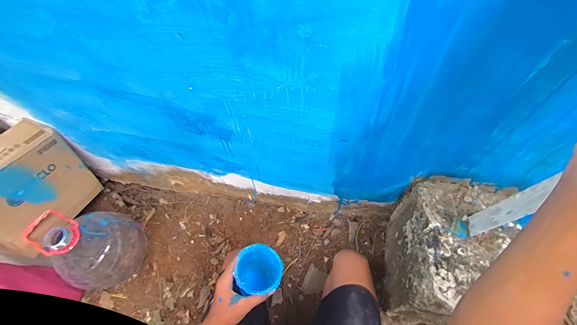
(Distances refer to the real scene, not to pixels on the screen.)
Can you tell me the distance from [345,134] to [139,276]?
35.21 inches

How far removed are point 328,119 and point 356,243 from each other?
485mm

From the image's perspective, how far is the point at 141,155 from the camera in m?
0.845

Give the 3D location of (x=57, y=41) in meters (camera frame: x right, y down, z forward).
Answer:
(-0.413, -0.218, 0.481)

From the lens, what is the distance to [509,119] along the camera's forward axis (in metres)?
0.446

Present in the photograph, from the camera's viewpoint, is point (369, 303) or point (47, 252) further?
point (47, 252)

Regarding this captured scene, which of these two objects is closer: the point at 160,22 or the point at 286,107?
the point at 160,22

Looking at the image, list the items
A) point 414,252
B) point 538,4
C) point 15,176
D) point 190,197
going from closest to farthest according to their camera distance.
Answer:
point 538,4
point 414,252
point 15,176
point 190,197

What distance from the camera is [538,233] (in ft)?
0.782

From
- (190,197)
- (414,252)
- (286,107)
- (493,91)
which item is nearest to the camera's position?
(493,91)

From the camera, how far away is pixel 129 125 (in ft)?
2.348

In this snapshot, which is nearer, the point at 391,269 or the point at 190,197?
the point at 391,269

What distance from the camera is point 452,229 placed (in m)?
0.578

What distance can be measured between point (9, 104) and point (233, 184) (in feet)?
2.109

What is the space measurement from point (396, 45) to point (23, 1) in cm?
57.9

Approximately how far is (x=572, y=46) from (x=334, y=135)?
0.359 m

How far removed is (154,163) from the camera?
2.891ft

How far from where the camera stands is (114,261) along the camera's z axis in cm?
85.7

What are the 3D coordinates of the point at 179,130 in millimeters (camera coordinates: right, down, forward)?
(-273, -80, 674)

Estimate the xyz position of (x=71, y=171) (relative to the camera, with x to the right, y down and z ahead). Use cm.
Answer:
(-68.1, 2.7, 84.7)

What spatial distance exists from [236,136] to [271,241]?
0.449 meters

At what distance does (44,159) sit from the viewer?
30.31 inches

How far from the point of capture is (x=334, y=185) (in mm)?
781
